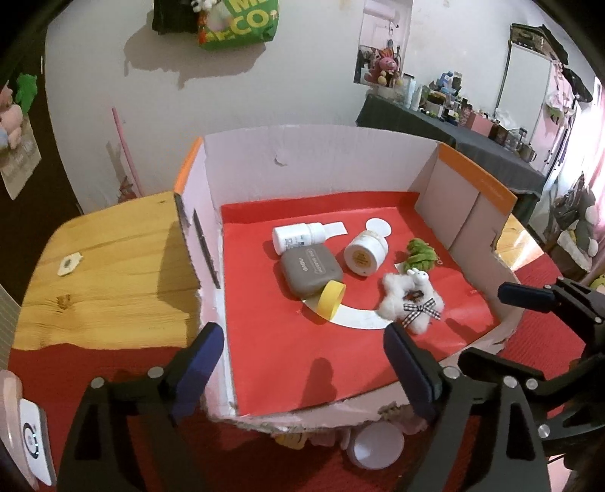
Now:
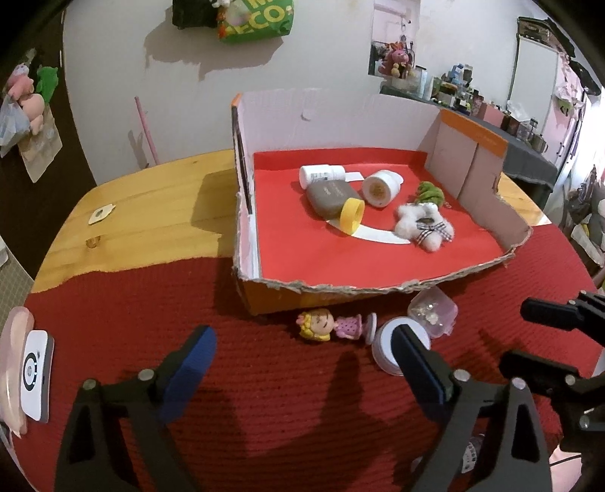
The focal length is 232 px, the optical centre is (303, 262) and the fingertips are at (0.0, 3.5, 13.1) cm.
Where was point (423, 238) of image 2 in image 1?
[409, 322]
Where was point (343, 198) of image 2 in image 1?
[322, 277]
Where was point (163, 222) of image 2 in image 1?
[130, 289]
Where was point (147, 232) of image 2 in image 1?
[114, 300]
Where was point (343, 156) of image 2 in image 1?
[324, 204]
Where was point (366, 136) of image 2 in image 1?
[351, 178]
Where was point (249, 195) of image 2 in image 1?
[215, 272]
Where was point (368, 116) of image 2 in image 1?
[354, 156]
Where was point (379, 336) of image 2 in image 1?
[353, 444]
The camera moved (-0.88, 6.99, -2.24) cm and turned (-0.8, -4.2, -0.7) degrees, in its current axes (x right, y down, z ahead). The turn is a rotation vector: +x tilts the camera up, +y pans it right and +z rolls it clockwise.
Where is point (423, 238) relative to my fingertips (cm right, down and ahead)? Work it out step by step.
Same point in image 1: (409, 322)
Lens distortion: too large to triangulate
Depth by eye ≈ 19.0 cm
Right of the camera ≈ 10.9 cm
Down from the camera ≈ -2.1 cm
From the fingertips = (right, down, depth) - fingertips = (10.9, -2.1, 19.0) - (0.0, 3.5, 13.1) = (10.9, -5.6, 5.9) cm
Is that point where the fingertips would close? no
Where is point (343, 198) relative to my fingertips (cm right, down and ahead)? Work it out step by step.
Same point in image 1: (322, 277)
Lens distortion: small
With the camera's turn undone = (322, 277) rotated by (0.8, 4.2, 0.7) degrees = (339, 274)
Parallax in y = 274 - 198 = 76 px
Pixels from centre = 274 - 262 = 12 px
Depth = (focal length * move down - pixels from centre * move ahead) / parallax = (232 * 6.99 - 12 * (-2.24)) / 76 = (1621.68 - (-26.88)) / 76 = 1648.56 / 76 = 21.7 cm
Right of the camera ≈ 3.9 cm
Down from the camera ≈ -6.2 cm
From the fingertips = (right, down, depth) - fingertips = (3.9, -6.2, 21.7) - (0.0, 3.5, 13.1) = (3.9, -9.7, 8.6) cm
Is that point where the fingertips would close? no
